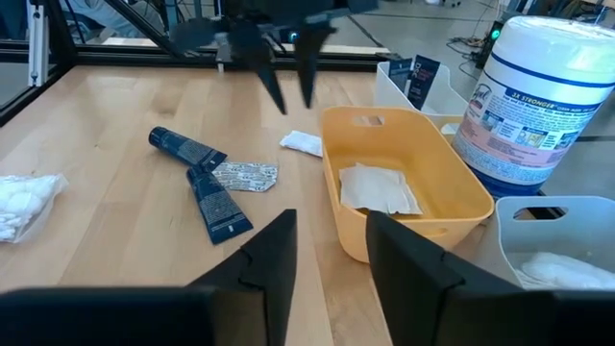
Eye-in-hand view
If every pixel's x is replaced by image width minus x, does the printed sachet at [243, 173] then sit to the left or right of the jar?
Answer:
right
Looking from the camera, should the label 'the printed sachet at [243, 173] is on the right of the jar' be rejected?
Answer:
yes
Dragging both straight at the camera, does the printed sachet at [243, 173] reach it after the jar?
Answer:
yes
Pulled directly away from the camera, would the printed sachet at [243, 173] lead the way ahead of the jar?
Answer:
yes
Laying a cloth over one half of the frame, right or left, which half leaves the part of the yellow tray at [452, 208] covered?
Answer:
right
